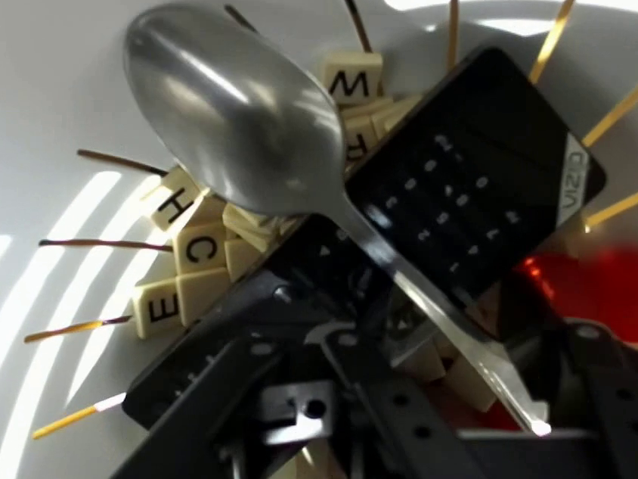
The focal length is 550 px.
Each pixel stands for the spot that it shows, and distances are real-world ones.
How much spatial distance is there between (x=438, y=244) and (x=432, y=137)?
0.032 metres

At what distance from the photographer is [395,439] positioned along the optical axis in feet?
0.280

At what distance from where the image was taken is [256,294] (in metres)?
0.179

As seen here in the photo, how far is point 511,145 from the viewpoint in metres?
0.162

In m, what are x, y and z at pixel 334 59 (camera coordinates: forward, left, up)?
(0.210, -0.006, 0.068)

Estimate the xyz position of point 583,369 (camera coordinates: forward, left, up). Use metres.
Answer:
(0.113, -0.055, -0.027)

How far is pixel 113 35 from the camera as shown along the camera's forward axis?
230mm

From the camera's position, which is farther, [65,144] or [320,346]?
[65,144]

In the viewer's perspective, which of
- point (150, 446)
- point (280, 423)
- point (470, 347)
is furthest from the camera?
point (470, 347)

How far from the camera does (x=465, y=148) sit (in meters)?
0.164

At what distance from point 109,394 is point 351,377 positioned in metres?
0.196

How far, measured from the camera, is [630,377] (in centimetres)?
9.9

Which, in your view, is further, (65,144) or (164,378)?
(65,144)

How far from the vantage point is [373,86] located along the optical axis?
0.212 m

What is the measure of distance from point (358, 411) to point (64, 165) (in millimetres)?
204

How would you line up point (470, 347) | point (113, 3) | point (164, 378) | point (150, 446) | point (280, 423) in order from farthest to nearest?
point (113, 3) > point (164, 378) > point (470, 347) > point (280, 423) > point (150, 446)

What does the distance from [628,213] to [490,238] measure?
0.238 ft

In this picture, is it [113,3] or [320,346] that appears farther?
[113,3]

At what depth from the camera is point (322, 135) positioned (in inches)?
6.59

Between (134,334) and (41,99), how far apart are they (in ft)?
0.357

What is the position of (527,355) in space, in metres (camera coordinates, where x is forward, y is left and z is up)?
(0.151, -0.058, -0.032)

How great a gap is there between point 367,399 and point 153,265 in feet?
0.574

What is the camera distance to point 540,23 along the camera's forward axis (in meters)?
0.199
